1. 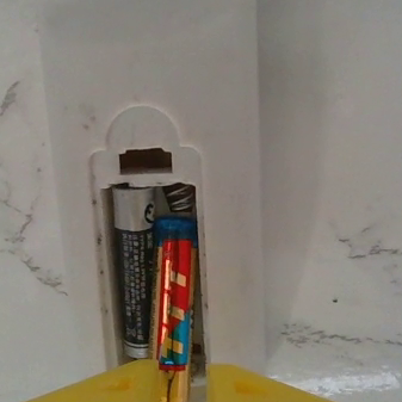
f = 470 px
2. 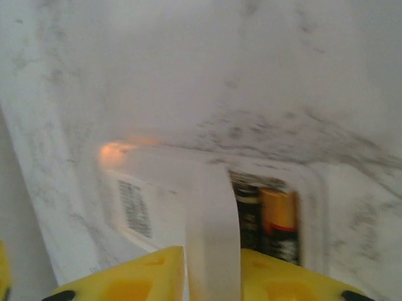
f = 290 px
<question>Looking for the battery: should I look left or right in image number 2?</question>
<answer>Right</answer>
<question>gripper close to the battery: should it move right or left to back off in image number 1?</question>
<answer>Right</answer>
